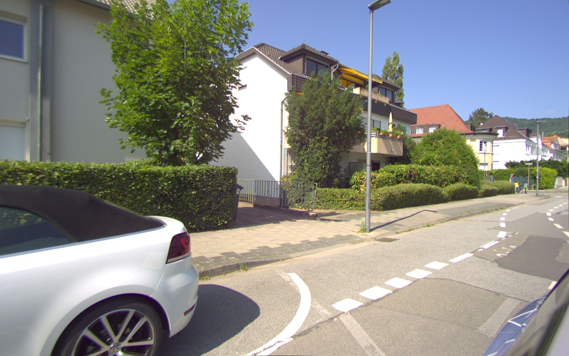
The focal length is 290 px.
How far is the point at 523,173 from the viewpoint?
33.5 metres

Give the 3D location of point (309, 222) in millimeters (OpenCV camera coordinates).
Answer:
(861, 1354, 8738)

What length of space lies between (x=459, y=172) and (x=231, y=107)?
16690 millimetres

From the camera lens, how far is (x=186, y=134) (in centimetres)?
726

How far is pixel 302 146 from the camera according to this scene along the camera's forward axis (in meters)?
14.2

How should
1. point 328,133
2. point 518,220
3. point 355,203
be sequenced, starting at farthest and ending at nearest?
point 328,133 > point 355,203 > point 518,220

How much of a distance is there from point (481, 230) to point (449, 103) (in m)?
46.3

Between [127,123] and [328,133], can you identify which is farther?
[328,133]

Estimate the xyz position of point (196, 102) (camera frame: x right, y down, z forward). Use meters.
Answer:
(-2.10, -1.72, 7.32)

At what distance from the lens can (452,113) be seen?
45.2m

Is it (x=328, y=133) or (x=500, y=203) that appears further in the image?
(x=500, y=203)

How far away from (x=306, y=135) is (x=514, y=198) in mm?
15507

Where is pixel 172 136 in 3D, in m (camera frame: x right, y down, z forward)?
(-2.93, -0.99, 7.94)

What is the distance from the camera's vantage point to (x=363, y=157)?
2009 centimetres

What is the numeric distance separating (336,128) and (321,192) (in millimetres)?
2972

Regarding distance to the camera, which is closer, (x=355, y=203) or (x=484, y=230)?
(x=484, y=230)

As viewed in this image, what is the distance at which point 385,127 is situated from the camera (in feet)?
71.5

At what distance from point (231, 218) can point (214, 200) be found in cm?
140

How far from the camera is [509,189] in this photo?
24.0m

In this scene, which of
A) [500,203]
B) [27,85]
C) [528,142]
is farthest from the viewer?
[528,142]

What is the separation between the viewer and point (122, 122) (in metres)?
6.86

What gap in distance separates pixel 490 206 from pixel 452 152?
605cm

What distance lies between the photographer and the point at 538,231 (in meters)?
7.91
